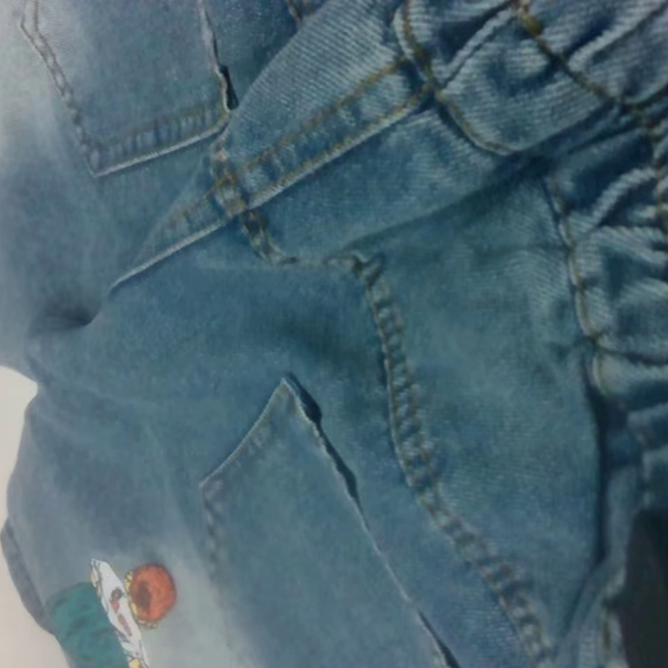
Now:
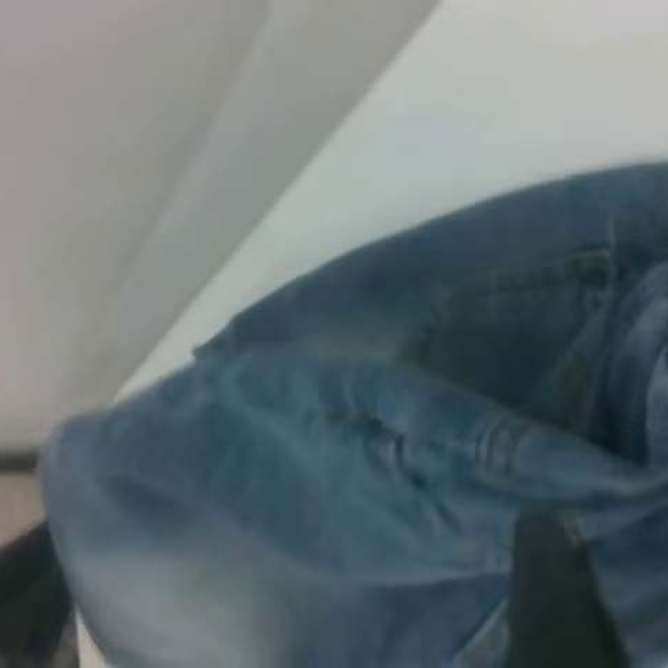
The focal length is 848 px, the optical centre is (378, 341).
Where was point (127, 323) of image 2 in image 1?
out of view
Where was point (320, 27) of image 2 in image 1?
out of view
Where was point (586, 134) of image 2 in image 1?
out of view
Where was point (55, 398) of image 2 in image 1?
out of view
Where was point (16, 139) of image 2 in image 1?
out of view
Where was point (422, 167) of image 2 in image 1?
out of view
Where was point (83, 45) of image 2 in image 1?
out of view
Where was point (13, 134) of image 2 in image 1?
out of view
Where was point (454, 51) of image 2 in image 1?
out of view
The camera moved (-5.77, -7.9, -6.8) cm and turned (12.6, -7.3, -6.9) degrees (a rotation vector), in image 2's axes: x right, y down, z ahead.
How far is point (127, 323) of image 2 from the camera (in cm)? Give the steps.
In image 1: out of view, so can't triangulate
Depth by eye ≈ 76.9 cm
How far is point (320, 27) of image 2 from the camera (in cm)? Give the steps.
In image 1: out of view, so can't triangulate
Depth by eye ≈ 42.0 cm
